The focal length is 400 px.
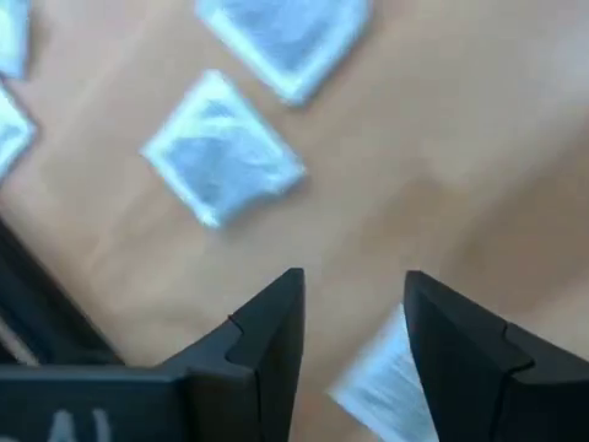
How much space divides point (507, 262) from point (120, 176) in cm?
16.9

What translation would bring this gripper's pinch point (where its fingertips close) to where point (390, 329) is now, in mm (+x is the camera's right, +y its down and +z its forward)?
(21, 25, 53)

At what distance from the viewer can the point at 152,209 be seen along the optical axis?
186mm

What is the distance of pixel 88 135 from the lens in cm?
18.9

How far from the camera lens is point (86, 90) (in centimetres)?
18.5

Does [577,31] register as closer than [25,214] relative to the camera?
Yes

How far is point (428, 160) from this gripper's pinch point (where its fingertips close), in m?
0.066

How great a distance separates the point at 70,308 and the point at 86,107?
100mm

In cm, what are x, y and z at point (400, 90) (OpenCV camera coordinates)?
(3.9, -4.8, 14.5)

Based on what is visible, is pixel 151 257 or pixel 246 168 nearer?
pixel 246 168

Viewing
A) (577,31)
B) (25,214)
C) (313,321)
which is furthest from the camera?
(25,214)

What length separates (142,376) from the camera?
36 millimetres

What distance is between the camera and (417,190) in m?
0.149

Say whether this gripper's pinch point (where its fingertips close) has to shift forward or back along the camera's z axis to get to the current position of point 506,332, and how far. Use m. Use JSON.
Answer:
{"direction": "back", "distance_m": 0.040}

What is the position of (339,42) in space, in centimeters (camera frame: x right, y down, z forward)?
(1.7, -6.7, 14.7)

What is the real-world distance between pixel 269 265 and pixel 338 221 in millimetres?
37

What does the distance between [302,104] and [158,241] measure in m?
0.091

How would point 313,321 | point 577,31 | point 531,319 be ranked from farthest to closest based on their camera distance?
1. point 313,321
2. point 531,319
3. point 577,31

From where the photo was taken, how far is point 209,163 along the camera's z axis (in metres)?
0.172

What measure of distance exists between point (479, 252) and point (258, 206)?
0.091 m

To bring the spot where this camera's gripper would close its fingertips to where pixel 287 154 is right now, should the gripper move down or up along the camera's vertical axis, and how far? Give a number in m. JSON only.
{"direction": "up", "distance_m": 0.047}

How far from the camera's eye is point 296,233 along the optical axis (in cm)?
16.7

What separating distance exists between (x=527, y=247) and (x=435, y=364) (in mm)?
83

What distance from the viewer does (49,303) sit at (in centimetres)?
20.4

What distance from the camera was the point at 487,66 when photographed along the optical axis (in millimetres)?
135

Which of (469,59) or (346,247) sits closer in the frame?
(469,59)

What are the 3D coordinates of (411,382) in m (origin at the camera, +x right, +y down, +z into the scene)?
(0.049, 0.067, 0.162)
